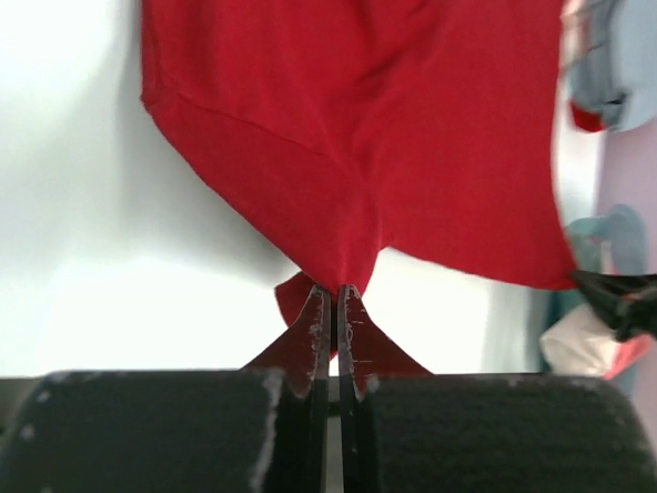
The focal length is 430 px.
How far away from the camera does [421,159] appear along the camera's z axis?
0.429 metres

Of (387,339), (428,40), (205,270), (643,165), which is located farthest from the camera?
(643,165)

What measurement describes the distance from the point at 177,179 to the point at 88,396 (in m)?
0.258

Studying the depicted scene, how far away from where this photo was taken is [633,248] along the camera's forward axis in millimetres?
765

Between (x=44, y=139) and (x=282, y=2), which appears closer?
(x=44, y=139)

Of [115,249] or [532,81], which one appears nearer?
[115,249]

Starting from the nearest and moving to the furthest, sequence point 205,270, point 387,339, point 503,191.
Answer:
point 387,339 < point 205,270 < point 503,191

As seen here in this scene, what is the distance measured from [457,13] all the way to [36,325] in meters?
0.464

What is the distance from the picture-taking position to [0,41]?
8.37 inches

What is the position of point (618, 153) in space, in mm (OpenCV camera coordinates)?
(571, -182, 828)

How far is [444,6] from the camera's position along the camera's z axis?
1.425 ft

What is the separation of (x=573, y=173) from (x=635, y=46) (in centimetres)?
21.0

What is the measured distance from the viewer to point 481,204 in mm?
504

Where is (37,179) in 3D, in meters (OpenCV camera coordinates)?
(-0.151, -0.035, 0.226)

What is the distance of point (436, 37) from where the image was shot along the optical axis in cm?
42.5

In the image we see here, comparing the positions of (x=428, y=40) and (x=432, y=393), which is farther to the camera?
(x=428, y=40)

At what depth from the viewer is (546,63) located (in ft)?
2.011

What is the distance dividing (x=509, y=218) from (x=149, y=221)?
0.436 meters

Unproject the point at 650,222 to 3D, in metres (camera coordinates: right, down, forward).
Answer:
(0.592, -0.044, 0.772)

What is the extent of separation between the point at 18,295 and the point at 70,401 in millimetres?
237

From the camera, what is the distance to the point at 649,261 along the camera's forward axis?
765 millimetres

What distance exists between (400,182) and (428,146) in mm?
60

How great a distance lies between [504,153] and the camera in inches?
21.07
